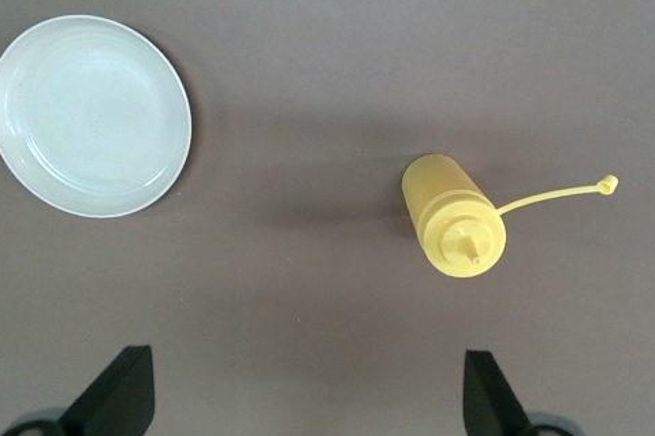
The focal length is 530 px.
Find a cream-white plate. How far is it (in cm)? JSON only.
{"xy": [90, 120], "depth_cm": 53.2}
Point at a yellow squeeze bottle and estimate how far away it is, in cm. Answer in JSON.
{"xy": [458, 223], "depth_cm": 38.4}
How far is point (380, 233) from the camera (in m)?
0.565
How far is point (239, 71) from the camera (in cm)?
52.7
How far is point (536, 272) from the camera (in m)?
0.575
